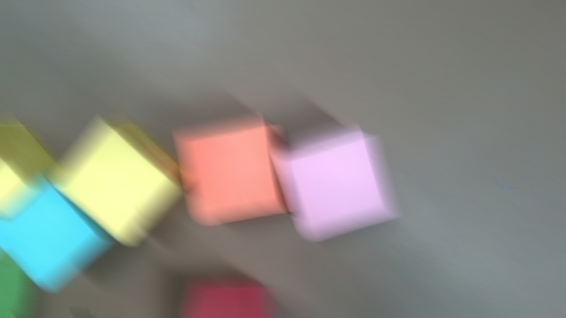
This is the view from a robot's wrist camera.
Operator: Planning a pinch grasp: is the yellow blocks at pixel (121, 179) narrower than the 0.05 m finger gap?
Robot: Nope
